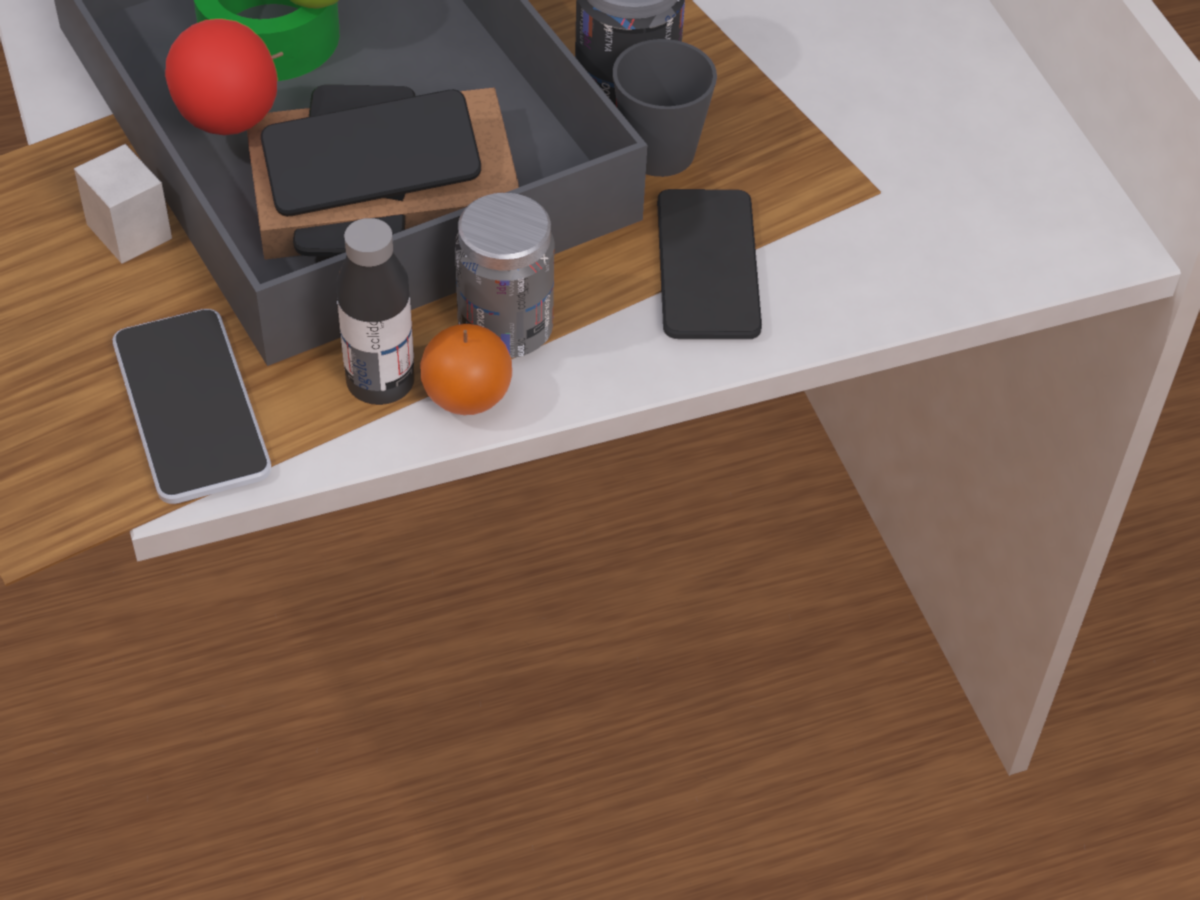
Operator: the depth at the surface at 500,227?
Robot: ~1.38 m
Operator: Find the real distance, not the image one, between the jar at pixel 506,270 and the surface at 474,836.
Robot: ~0.81 m
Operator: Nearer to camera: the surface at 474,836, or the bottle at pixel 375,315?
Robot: the bottle at pixel 375,315
